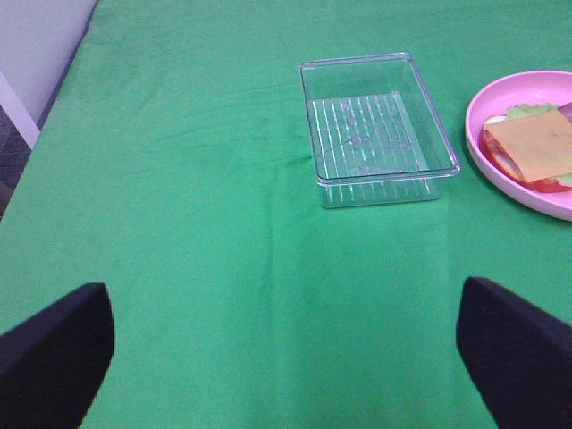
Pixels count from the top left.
end effector advance needed to reach the cheese ... 33.3 centimetres
required lateral move for the cheese ... Right
